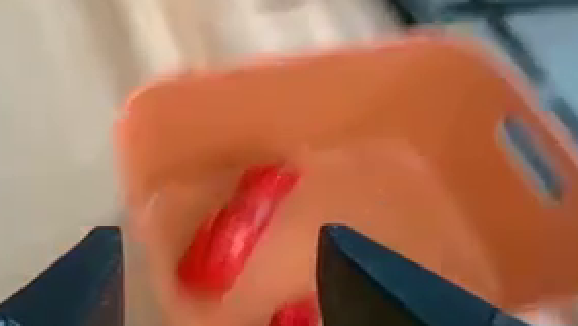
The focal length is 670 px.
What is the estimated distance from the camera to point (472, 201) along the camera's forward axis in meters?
0.373

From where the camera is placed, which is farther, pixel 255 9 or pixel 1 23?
pixel 255 9

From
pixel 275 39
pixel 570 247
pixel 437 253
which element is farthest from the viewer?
pixel 275 39

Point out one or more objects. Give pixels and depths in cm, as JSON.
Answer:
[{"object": "orange basket", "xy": [384, 193], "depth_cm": 37.9}]

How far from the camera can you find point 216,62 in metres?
0.404

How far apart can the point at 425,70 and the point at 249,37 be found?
12.0cm

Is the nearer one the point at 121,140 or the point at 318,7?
the point at 121,140

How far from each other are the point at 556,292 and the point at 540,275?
20 millimetres

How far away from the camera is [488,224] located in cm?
36.6

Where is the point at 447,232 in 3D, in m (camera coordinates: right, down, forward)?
(0.082, 0.037, 0.375)

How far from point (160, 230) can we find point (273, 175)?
0.062m

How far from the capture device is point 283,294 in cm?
32.6

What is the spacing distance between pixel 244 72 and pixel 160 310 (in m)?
0.116

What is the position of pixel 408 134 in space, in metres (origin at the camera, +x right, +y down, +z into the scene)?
(0.065, -0.016, 0.387)

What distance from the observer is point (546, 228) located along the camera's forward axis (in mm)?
337

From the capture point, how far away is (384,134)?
0.387 m

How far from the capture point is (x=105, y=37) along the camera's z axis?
39.0 centimetres

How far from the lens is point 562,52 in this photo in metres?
1.881
